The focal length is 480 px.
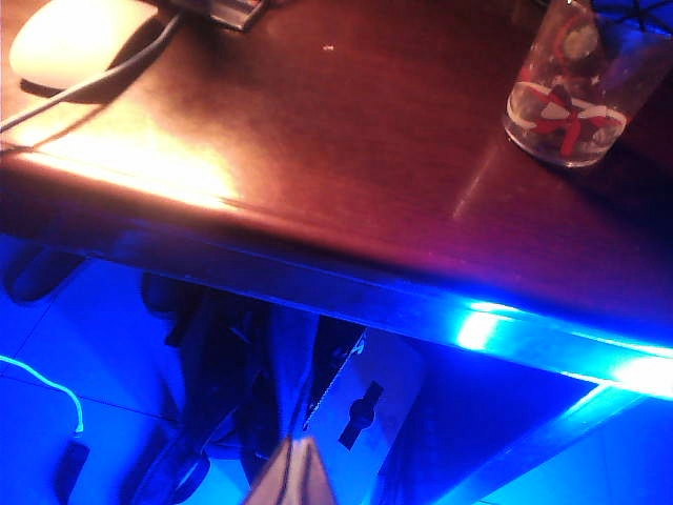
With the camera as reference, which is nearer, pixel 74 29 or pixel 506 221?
pixel 506 221

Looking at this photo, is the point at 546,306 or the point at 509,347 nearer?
the point at 546,306

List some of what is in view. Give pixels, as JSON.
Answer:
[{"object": "glass cup", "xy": [563, 100]}]

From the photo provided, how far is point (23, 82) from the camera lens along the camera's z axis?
280 mm

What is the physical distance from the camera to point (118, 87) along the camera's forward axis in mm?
292

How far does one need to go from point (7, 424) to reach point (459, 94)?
3.148 ft

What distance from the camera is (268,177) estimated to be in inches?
10.47

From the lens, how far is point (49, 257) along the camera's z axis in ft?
3.58

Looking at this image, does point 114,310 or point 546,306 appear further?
point 114,310

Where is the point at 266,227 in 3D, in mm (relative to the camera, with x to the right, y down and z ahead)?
(-41, -13, 246)

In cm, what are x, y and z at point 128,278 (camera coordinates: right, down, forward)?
(-49.3, 5.6, 109.1)

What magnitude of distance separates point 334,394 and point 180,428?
317 millimetres

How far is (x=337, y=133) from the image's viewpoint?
30.0 centimetres

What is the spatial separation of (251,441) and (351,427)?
167mm

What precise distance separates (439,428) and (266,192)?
583 mm

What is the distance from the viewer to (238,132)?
0.934 ft

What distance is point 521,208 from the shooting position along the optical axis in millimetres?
282

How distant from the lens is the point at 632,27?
247mm
